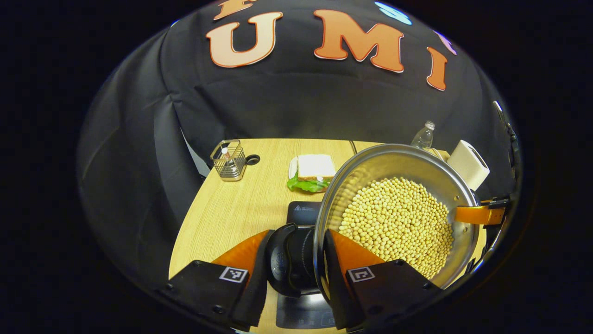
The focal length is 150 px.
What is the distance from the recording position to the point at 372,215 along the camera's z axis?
169 millimetres

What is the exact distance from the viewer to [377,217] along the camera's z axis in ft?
0.543

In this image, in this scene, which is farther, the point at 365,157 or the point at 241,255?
the point at 365,157

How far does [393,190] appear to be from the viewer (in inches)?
7.38

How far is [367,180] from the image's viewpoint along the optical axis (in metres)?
0.192

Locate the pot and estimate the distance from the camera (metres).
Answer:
(398, 160), 0.180 metres

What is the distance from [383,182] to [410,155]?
65 millimetres

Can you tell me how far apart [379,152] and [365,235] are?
0.404 ft

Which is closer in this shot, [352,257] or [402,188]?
[352,257]

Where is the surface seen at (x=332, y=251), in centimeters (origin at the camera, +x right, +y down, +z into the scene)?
(2.7, 7.0, 9.0)

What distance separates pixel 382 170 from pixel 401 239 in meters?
0.121

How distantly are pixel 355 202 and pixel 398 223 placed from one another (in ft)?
0.256

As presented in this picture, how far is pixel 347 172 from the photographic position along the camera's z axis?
154mm

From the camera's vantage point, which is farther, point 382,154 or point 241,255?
point 382,154

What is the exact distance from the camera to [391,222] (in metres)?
0.159

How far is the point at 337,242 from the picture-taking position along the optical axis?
0.103 m

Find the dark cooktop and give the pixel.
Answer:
(303, 211)

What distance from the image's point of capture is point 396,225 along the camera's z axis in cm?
15.6

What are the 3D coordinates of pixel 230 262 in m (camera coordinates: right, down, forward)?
(-0.045, 0.073, 0.074)

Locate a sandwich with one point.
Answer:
(315, 169)
